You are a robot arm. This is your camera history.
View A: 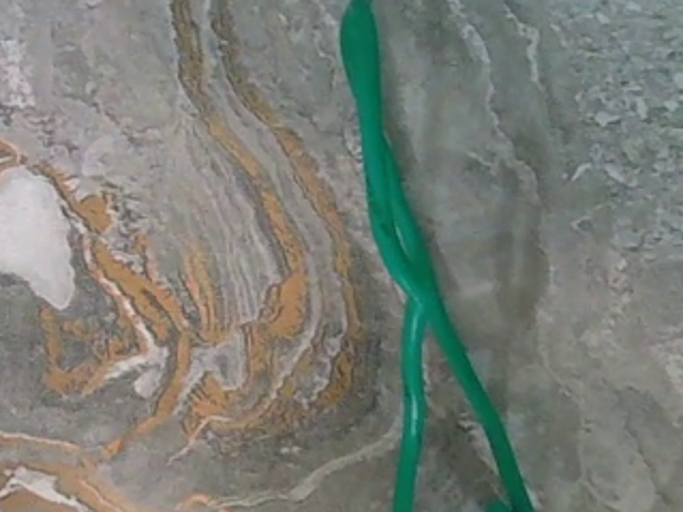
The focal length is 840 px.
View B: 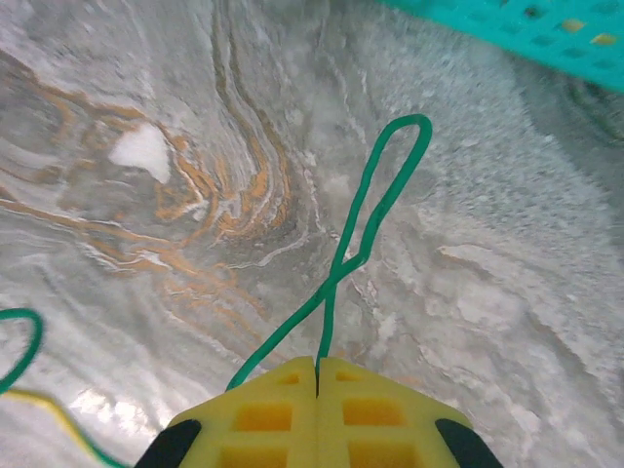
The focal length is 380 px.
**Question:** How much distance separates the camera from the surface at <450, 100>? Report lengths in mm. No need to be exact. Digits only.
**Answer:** 136

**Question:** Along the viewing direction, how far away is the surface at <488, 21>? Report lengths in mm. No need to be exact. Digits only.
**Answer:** 114

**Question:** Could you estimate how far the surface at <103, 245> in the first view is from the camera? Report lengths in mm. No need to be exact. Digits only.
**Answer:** 129

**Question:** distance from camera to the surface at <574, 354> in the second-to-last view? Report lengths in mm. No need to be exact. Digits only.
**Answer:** 120

